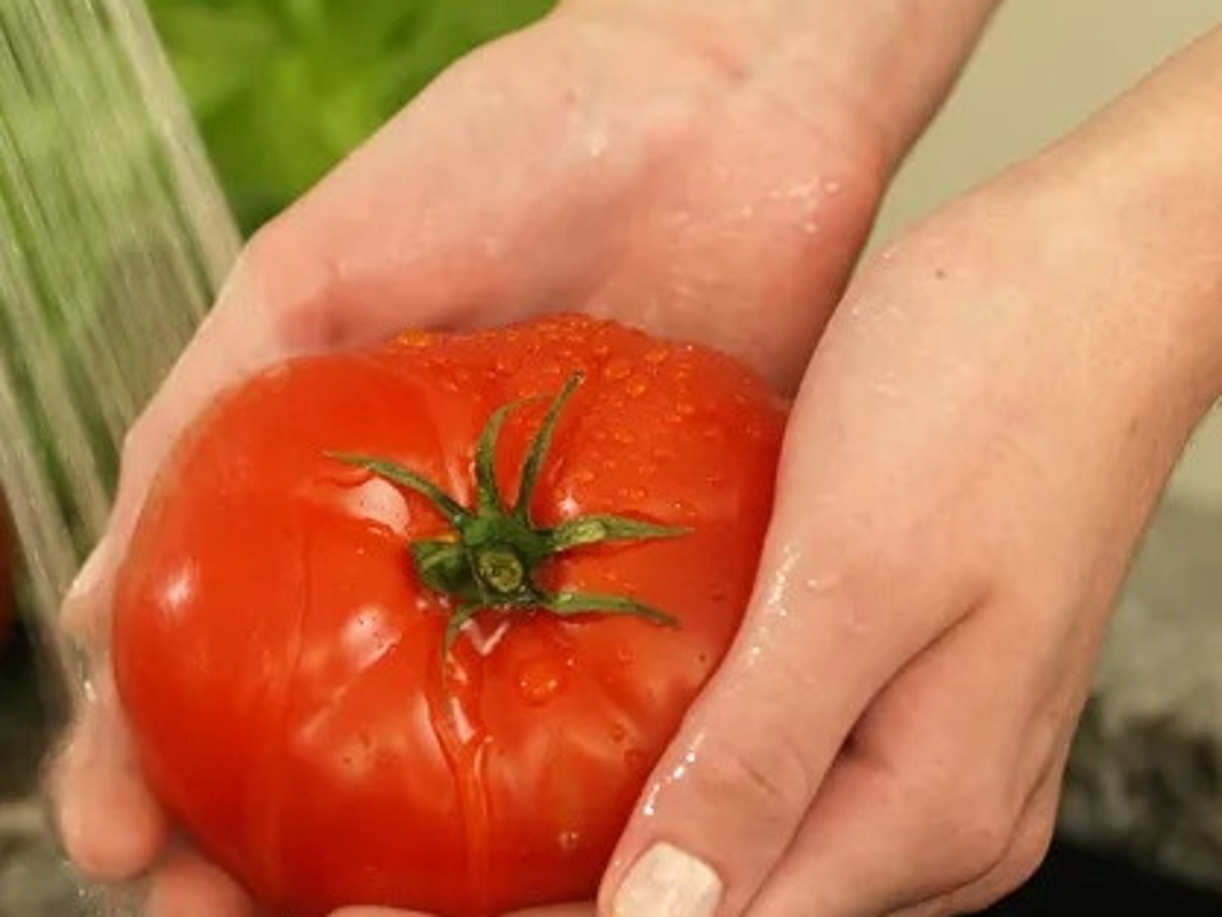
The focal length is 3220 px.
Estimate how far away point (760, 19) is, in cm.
54.3
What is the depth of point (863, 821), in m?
0.416
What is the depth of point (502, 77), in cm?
52.1
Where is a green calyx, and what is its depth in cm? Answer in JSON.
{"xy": [511, 534], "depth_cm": 40.8}
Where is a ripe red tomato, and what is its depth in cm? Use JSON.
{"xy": [443, 607], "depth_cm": 41.2}
